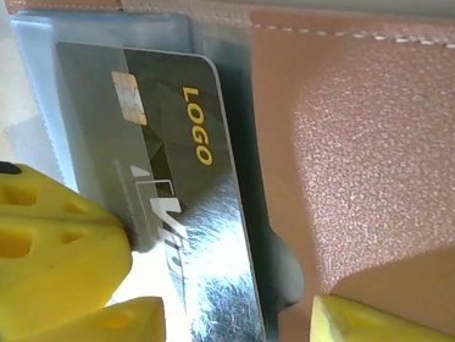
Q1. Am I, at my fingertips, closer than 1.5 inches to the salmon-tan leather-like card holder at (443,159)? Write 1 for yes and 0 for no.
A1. 0

